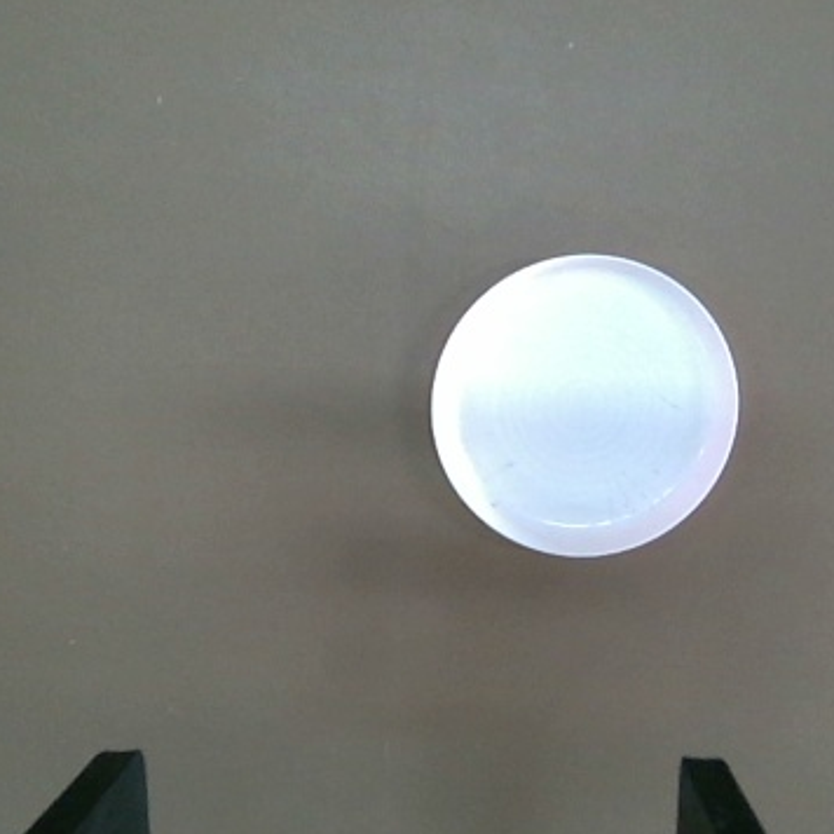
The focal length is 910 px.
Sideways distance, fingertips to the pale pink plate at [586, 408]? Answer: right: 8.0 cm
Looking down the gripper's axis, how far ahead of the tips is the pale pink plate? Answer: 40.7 cm
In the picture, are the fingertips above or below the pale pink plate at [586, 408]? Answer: below
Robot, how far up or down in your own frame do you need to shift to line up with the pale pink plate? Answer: up: 3.8 cm
